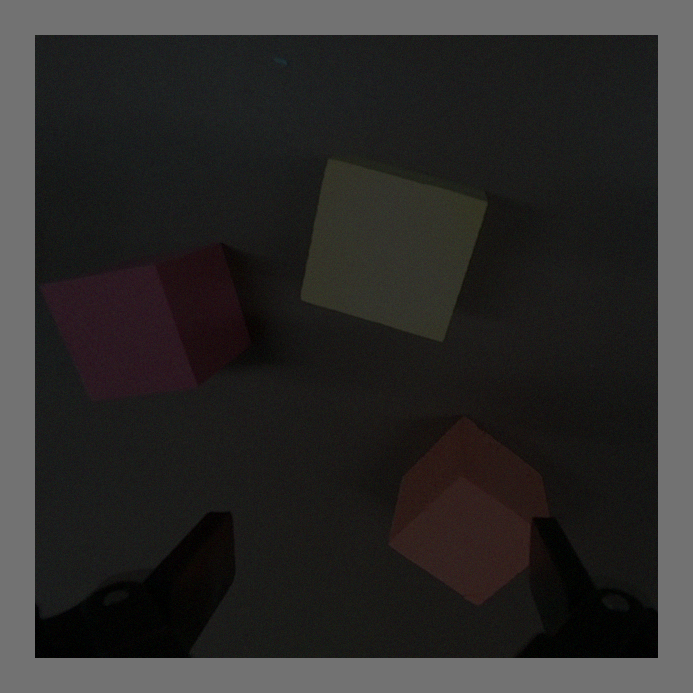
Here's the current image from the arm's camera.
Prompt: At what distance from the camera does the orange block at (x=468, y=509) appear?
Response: Approx. 24.5 centimetres

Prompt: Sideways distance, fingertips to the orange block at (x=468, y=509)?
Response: Right 3.7 centimetres

